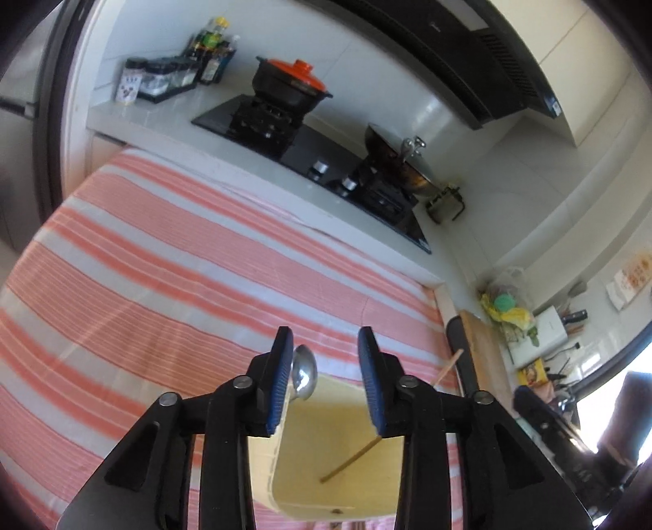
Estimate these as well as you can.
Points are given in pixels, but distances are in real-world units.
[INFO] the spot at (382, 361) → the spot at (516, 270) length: 95 cm
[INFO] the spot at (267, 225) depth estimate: 46 cm
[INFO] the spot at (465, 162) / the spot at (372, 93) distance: 54 cm
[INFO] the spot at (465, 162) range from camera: 96 cm
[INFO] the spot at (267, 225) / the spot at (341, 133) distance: 67 cm
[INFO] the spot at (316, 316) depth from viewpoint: 40 cm
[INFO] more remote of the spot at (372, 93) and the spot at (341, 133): The spot at (341, 133)
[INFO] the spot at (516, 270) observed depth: 74 cm
